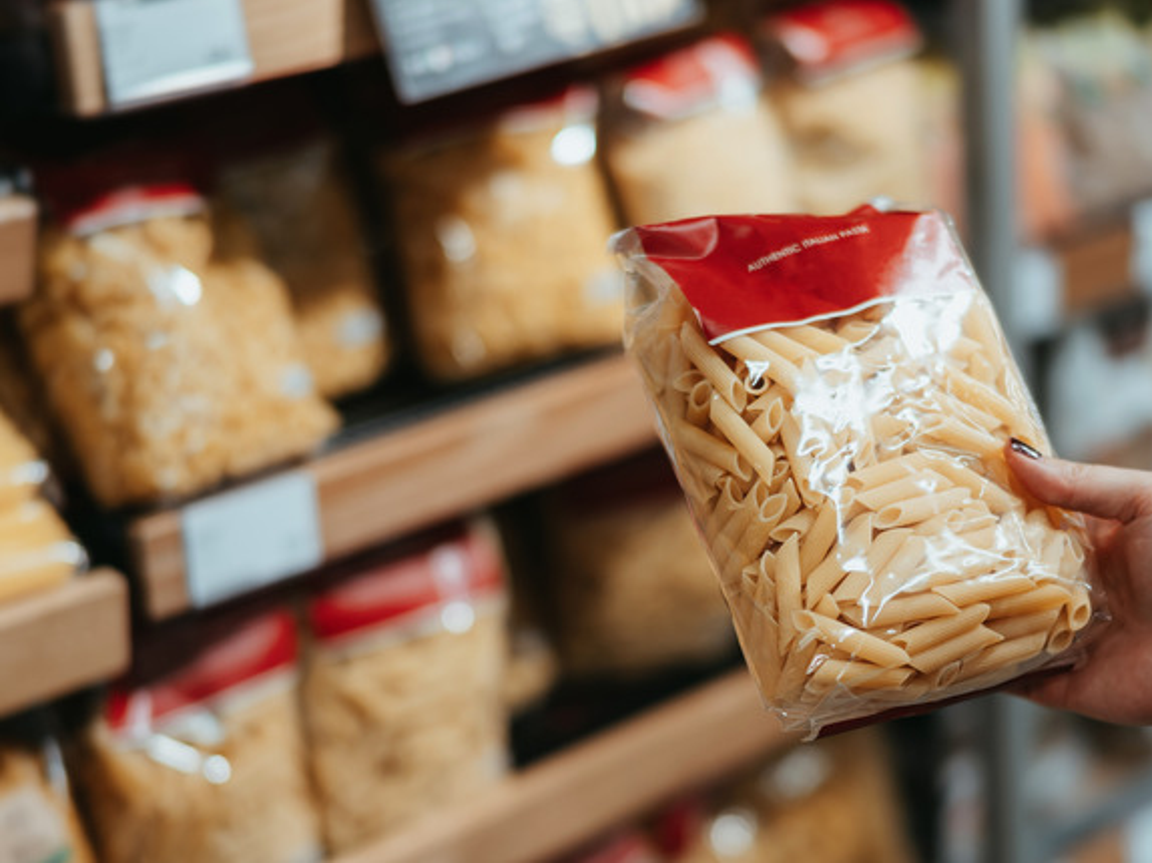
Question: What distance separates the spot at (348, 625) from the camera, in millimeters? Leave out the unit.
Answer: 1247

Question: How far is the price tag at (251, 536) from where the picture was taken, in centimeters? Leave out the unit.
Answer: 116.8

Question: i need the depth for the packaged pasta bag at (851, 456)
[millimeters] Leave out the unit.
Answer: 972

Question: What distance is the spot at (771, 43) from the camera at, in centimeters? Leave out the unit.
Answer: 142.2

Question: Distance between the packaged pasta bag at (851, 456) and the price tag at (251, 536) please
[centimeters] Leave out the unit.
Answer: 36.7

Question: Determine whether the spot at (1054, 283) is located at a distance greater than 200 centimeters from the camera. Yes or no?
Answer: No.

